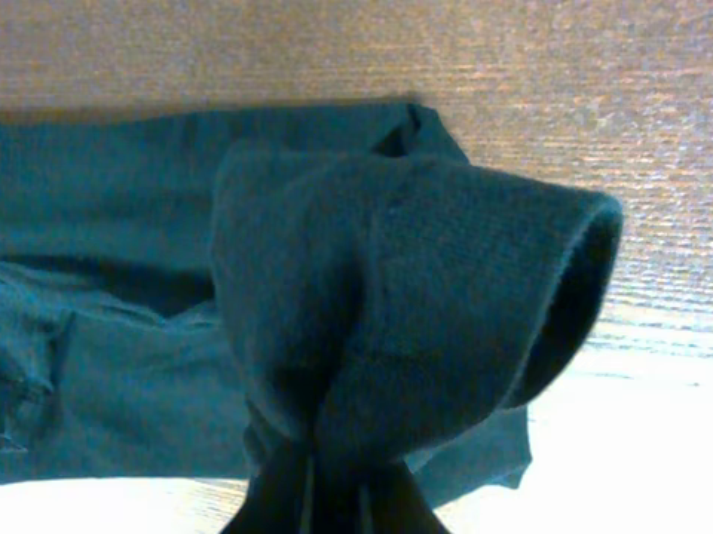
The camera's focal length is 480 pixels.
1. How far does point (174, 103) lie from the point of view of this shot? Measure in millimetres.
203
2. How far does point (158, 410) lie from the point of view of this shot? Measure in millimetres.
211
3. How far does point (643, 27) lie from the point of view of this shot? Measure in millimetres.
162
